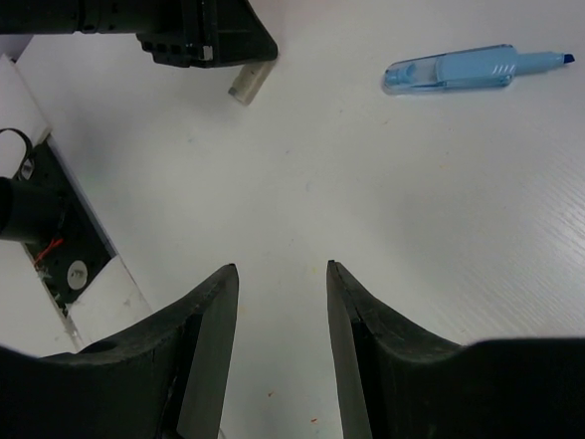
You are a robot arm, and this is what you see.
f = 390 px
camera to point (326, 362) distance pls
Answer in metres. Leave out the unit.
0.278
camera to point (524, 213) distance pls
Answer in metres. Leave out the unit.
0.238
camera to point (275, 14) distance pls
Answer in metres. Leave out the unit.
0.350
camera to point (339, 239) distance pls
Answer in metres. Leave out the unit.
0.289
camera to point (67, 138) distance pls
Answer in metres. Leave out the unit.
0.459
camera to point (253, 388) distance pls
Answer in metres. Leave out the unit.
0.301
